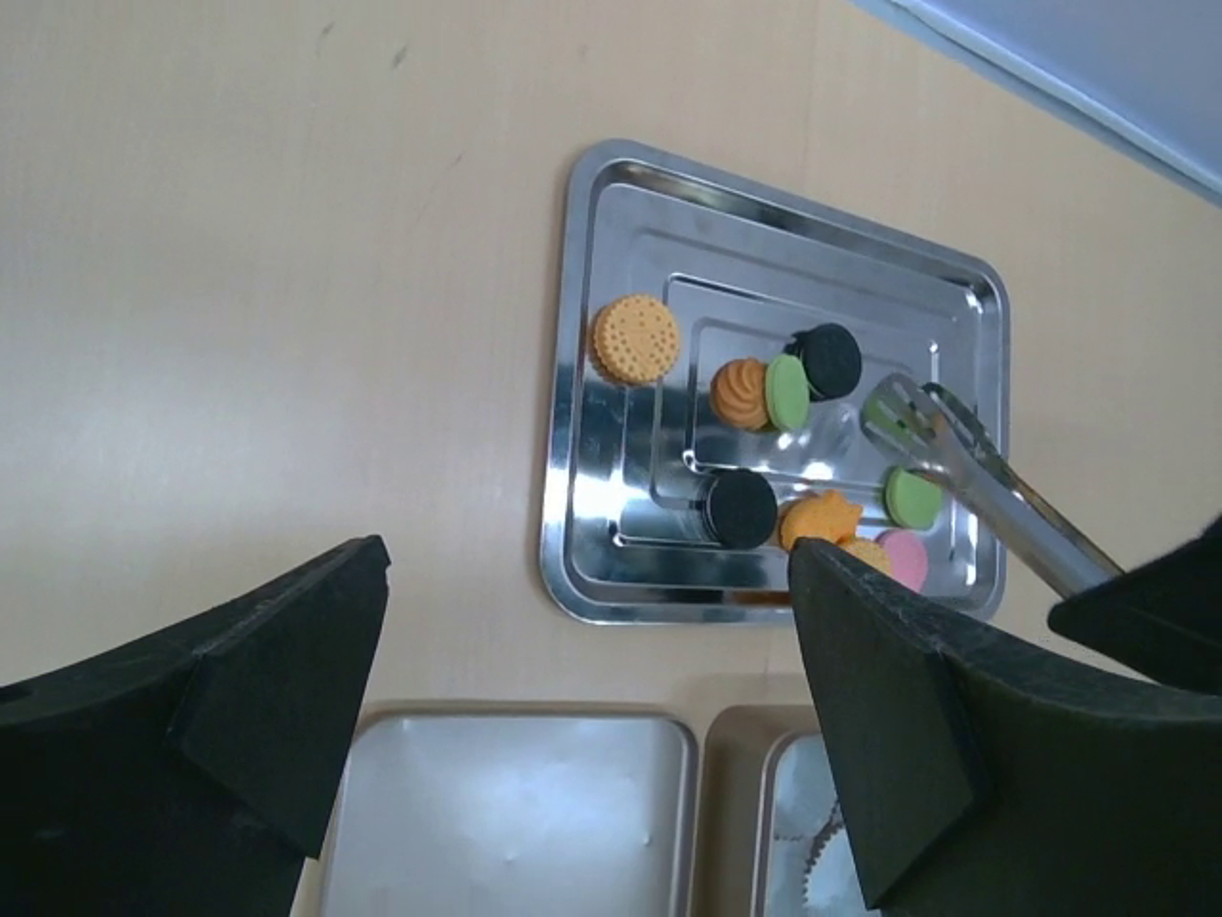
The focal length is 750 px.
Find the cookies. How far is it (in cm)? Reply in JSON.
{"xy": [632, 339], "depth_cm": 39.5}
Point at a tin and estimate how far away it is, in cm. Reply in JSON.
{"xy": [799, 803], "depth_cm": 41.4}
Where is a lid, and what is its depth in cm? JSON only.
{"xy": [508, 812], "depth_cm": 36.2}
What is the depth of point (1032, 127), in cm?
58.8
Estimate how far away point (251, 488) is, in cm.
32.0
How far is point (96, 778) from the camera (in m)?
0.066
